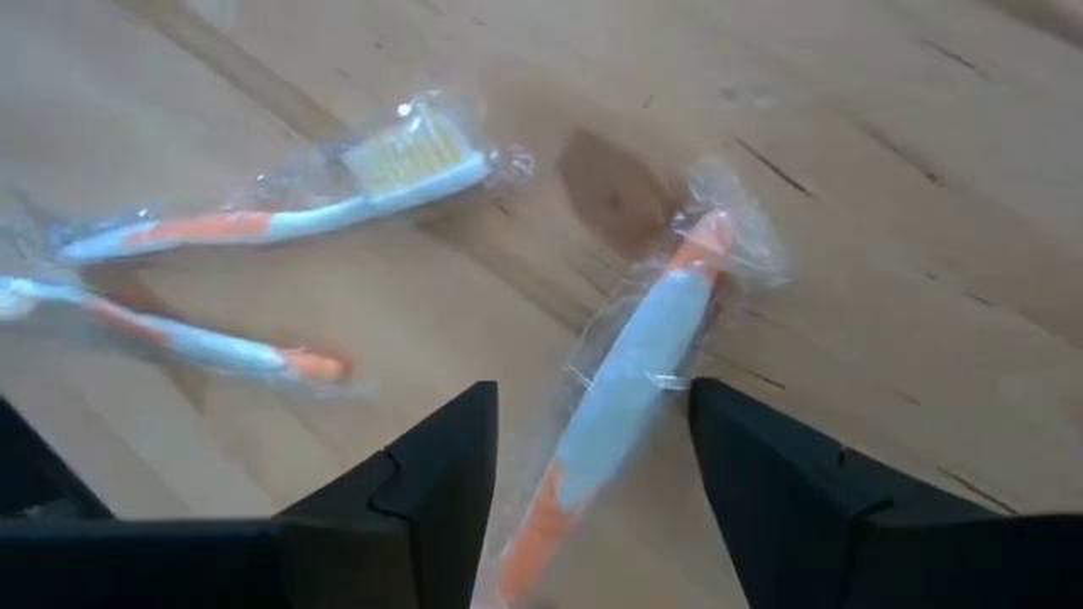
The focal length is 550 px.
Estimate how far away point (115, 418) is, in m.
0.214
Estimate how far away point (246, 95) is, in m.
0.138
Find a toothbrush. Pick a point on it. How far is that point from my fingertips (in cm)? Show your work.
Where the fingertips would meet: at (606, 398), depth ≈ 10.9 cm
Toothbrush: at (621, 398), depth ≈ 11.3 cm
Ahead = object depth − fingertip depth = 11.3 − 10.9 = 0.4 cm
Right of the fingertips ≈ 0.4 cm
Down from the fingertips ≈ 0.1 cm
Distance = √(ahead² + right² + down²) = √(0.4² + 0.4² + 0.1²) = 0.6 cm
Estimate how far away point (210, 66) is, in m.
0.141
